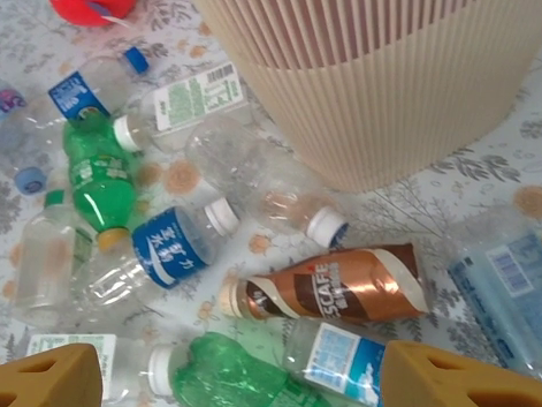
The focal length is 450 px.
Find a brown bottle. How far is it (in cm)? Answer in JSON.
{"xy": [341, 284], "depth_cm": 32.3}
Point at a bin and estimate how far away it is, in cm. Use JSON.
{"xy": [387, 62], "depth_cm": 23.1}
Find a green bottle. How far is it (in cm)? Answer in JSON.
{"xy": [260, 402], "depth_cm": 31.2}
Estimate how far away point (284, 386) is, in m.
0.32
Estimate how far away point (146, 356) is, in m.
0.41
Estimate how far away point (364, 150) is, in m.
0.32
